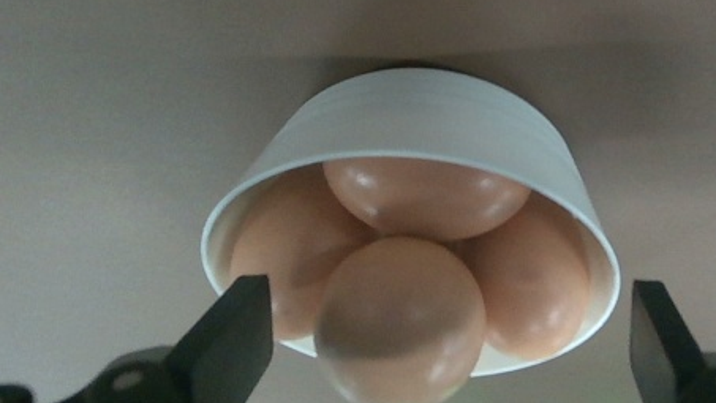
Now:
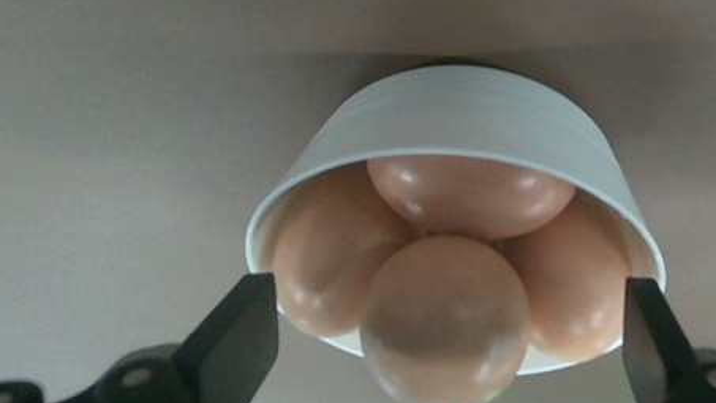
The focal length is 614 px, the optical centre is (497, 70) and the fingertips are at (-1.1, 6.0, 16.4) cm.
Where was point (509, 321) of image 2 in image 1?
[463, 322]
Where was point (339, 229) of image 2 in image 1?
[295, 232]
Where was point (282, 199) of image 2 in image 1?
[238, 202]
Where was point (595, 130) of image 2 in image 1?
[552, 132]
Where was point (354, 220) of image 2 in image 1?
[311, 223]
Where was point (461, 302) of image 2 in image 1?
[415, 304]
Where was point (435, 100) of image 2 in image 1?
[392, 103]
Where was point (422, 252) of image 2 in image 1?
[376, 254]
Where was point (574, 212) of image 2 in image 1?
[530, 213]
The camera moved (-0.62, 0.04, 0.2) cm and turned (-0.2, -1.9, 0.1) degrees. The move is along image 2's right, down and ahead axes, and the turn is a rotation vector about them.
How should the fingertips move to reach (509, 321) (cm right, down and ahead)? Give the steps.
Match in image 1: (463, 322)
Lens distortion: small
Corrected for the turn = (463, 322) rotated by (0.2, 1.9, -0.1) degrees = (484, 319)
Shift in x = 484 - 509 = -25 px
Pixels from centre = 484 - 497 = -13 px
Depth = (focal length * move right - pixels from centre * move ahead) / shift = (614 * (-0.62) - (-13) * 0.2) / (-25) = (-380.68 - (-2.6)) / (-25) = -378.08 / (-25) = 15.1 cm
Right of the camera = (x - centre x) * depth / focal length = (509 - 497) * 15.1 / 614 = 0.3 cm
Down from the camera = (y - centre y) * depth / focal length = (321 - 70) * 15.1 / 614 = 6.2 cm
From the fingertips = (right, down, depth) - fingertips = (0.3, 6.2, 15.1) - (-1.1, 6.0, 16.4) = (1.4, 0.2, -1.3) cm
Would the fingertips close on that exact spot? yes
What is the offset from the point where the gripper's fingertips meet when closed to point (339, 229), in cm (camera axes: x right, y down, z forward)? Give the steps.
Match in image 1: (295, 232)
Lens distortion: small
Corrected for the turn = (295, 232) rotated by (0.2, 1.9, -0.1) degrees = (318, 228)
Shift in x = 318 - 339 = -21 px
Pixels from centre = 318 - 497 = -179 px
Depth = (focal length * move right - pixels from centre * move ahead) / shift = (614 * (-0.62) - (-179) * 0.2) / (-21) = (-380.68 - (-35.8)) / (-21) = -344.88 / (-21) = 16.4 cm
Right of the camera = (x - centre x) * depth / focal length = (339 - 497) * 16.4 / 614 = -4.2 cm
Down from the camera = (y - centre y) * depth / focal length = (229 - 70) * 16.4 / 614 = 4.2 cm
From the fingertips = (right, down, depth) - fingertips = (-4.2, 4.2, 16.4) - (-1.1, 6.0, 16.4) = (-3.1, -1.8, 0.0) cm
Would the fingertips close on that exact spot? maybe
